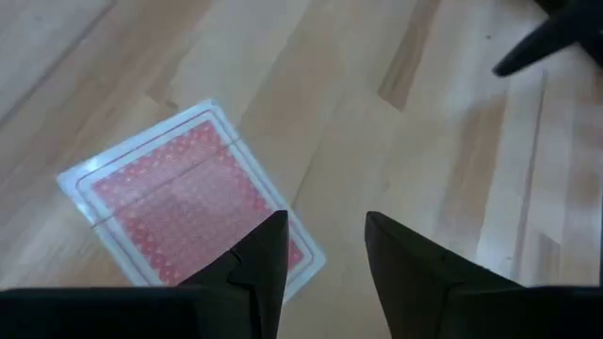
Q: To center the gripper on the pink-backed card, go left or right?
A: Left
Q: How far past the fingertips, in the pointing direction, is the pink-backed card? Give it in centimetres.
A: 3.1 cm
